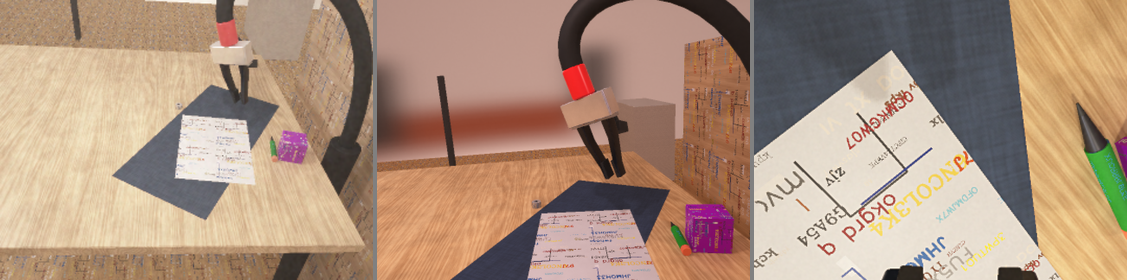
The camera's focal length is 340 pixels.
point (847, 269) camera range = 19.4 centimetres.
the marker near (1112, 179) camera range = 20.8 centimetres.
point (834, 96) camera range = 17.6 centimetres.
